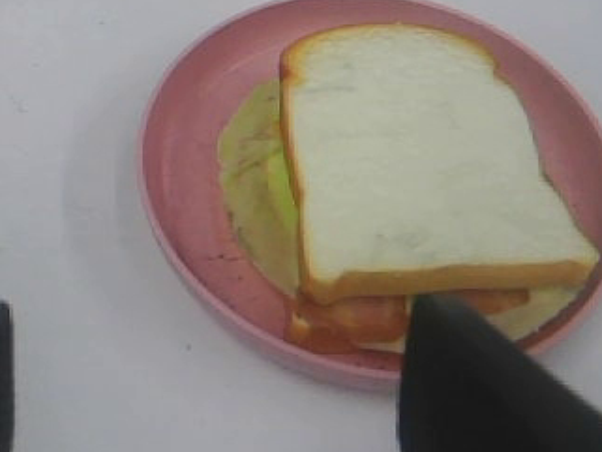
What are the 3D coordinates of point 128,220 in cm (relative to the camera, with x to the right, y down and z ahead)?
(-7.7, -0.2, 41.7)

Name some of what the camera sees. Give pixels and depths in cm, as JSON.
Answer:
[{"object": "sandwich", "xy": [415, 180], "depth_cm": 37.7}, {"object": "pink plate", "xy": [192, 111], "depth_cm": 43.8}]

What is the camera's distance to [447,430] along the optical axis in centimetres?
10.9

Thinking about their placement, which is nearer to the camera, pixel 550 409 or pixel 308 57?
pixel 550 409

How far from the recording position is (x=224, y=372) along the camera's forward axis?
0.382 m

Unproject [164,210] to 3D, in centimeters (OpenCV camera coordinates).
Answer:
(-6.0, -0.6, 40.8)

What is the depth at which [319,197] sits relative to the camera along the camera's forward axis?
36.8 cm

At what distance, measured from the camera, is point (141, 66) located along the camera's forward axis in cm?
46.9

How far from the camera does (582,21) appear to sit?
1.703 ft

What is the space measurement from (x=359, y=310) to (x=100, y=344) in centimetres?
10.6

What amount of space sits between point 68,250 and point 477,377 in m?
0.328

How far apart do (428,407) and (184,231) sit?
303 millimetres

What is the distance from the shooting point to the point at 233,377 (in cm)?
38.1

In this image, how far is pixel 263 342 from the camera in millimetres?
367

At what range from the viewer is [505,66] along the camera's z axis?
460 mm

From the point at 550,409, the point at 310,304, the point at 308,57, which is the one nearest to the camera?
the point at 550,409

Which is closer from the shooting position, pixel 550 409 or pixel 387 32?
pixel 550 409

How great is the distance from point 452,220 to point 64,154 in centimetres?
18.3
